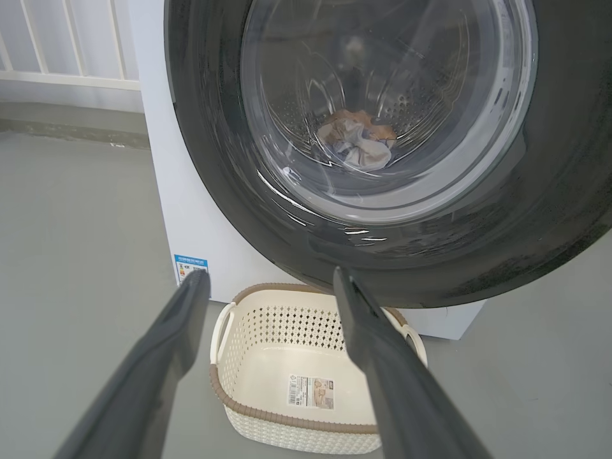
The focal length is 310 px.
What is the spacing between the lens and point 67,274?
2.138 ft

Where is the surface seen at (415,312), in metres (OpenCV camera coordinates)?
(0.203, 0.156, 0.601)

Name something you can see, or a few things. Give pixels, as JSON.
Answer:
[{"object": "clothes", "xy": [359, 136]}, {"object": "drum", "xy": [415, 104]}]

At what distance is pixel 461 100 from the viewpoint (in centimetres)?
40.1

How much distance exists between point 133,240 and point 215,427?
52.1 centimetres

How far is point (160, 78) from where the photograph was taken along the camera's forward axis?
1.248ft

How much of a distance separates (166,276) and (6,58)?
1.136 meters

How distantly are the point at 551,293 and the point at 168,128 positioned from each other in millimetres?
947

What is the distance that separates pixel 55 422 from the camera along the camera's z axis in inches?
16.88

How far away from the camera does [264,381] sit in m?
0.527

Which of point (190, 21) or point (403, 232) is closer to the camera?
point (190, 21)

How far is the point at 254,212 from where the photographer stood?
17.56 inches

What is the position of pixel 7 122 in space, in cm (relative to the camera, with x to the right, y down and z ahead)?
(-118.9, -42.6, 109.4)

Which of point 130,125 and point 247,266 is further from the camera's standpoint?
point 130,125

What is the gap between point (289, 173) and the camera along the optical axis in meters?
0.450

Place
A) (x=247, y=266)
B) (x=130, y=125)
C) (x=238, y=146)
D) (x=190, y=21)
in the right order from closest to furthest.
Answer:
(x=190, y=21), (x=238, y=146), (x=247, y=266), (x=130, y=125)

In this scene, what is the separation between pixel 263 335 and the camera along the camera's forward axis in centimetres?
57.4

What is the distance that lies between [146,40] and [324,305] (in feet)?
1.552
